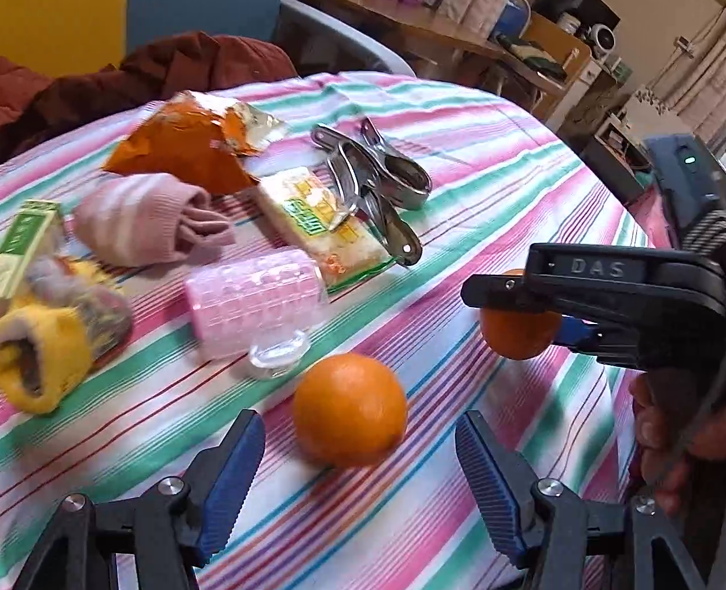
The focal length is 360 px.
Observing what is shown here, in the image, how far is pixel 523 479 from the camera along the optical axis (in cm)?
7.5

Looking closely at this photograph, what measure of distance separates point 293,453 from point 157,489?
3.43 inches

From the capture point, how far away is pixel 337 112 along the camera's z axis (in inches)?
12.24

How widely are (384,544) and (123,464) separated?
124 millimetres

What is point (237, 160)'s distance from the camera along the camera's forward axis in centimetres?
19.0

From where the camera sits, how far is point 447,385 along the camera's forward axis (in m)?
0.193

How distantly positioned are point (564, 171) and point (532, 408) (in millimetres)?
420

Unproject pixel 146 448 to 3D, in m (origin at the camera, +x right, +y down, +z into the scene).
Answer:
(-0.095, 0.066, 0.125)

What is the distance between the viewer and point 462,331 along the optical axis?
0.218 m

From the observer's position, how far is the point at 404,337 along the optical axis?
0.203 meters

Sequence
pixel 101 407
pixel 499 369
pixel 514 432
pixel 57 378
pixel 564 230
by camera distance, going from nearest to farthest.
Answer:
1. pixel 57 378
2. pixel 101 407
3. pixel 514 432
4. pixel 499 369
5. pixel 564 230

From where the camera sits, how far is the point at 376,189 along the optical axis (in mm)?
242

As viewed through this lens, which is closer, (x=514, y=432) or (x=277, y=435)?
(x=277, y=435)

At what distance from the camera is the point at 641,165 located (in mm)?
1781

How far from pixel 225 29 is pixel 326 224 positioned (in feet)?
2.420

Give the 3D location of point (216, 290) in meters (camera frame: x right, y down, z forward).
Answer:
(-0.063, -0.002, 0.146)

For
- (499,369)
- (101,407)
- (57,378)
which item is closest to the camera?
(57,378)

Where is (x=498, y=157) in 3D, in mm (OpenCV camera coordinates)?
(164, -168, 388)

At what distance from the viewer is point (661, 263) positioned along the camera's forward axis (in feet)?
0.289

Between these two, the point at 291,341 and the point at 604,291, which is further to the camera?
the point at 291,341

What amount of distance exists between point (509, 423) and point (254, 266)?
6.56 inches

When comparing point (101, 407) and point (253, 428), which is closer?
point (253, 428)

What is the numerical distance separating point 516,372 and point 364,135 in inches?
9.29
